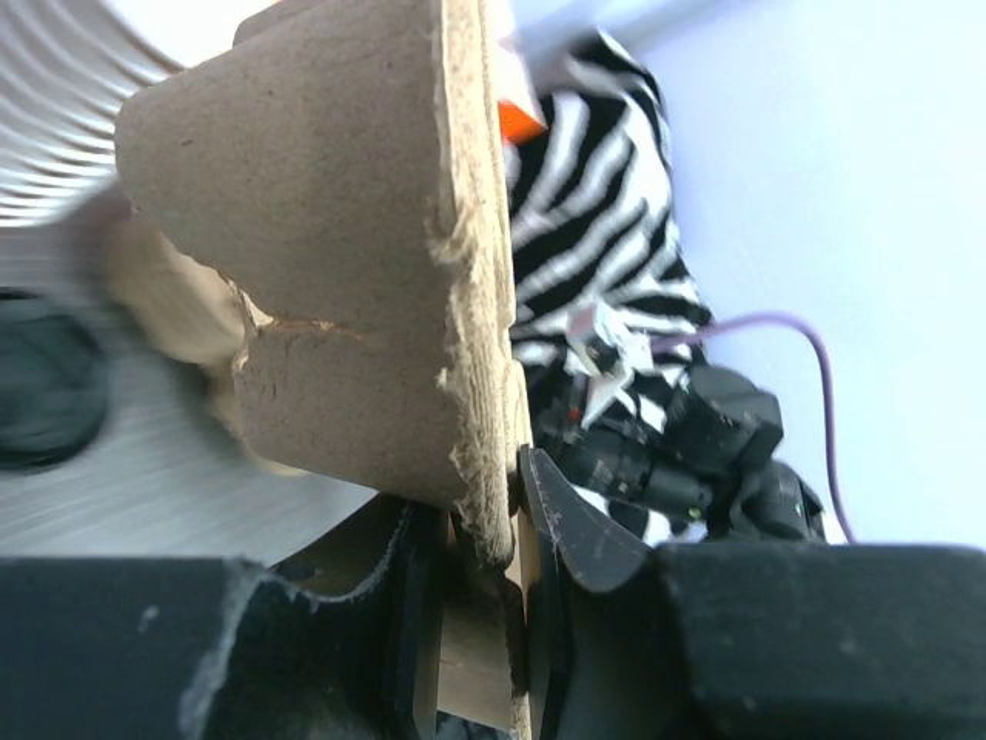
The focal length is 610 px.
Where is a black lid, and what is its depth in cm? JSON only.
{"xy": [53, 363], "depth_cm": 28.2}
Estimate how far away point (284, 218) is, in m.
0.084
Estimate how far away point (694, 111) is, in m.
0.823
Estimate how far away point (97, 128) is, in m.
0.241
